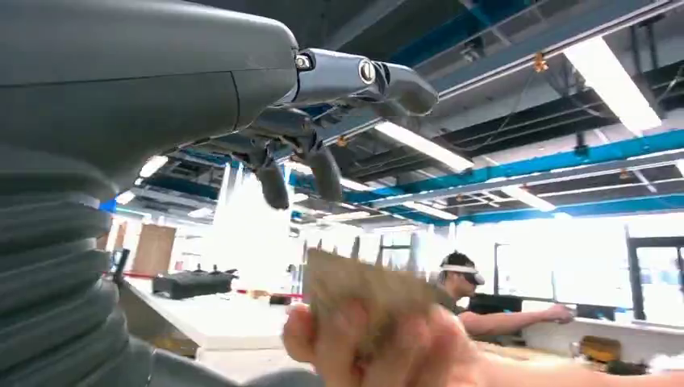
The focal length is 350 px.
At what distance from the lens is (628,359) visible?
1.77 m

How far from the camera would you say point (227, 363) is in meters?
0.36
